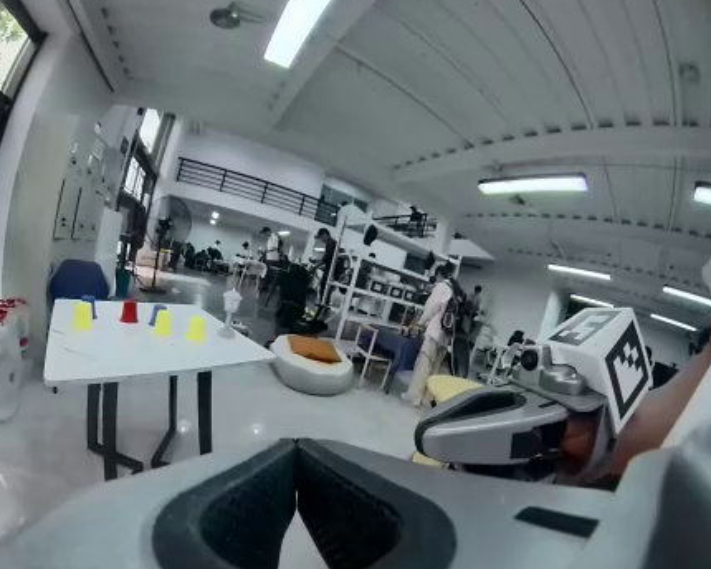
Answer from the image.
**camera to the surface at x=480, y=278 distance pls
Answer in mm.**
5946 mm

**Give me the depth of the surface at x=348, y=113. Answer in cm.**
263.4 cm

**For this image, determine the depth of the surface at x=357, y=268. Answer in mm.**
3089 mm

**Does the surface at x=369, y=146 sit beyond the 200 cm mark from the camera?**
Yes

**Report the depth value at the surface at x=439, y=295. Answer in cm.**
247.7 cm

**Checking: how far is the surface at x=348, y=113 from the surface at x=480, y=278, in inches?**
188.5 in

